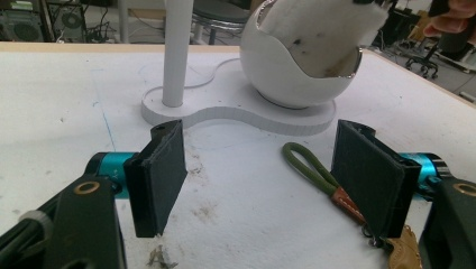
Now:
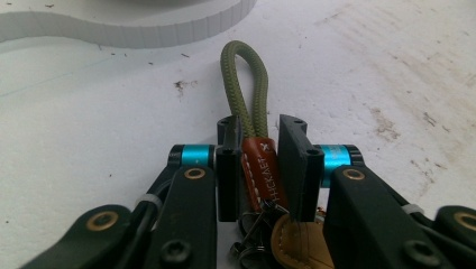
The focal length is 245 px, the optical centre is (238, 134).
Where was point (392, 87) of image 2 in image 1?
hidden
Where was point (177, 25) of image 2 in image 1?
[304, 126]
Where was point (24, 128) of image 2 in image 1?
[240, 165]
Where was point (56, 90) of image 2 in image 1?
[248, 149]
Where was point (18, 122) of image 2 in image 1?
[236, 162]
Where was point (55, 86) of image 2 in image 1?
[247, 147]
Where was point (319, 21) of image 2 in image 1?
hidden
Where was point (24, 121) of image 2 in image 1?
[239, 162]
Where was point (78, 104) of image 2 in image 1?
[261, 158]
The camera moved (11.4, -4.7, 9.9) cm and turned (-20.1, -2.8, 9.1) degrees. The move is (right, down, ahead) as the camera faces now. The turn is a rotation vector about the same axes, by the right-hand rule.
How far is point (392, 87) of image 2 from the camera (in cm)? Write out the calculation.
In image 1: hidden, so can't triangulate
Estimated depth ~ 15.5 cm
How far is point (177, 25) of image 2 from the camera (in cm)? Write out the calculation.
In image 1: (304, 126)
Lens distortion: small
Without the rotation = (304, 126) rotated by (20.1, 2.8, -9.1) degrees = (314, 22)
Parallax in x = 314 - 177 = 137 px
Pixels from centre = 314 - 238 = 76 px
Depth = (focal length * move right - pixels from centre * move ahead) / parallax = (245 * 11.4 - 76 * 9.9) / 137 = (2793 - 752.4) / 137 = 2040.6 / 137 = 14.9 cm
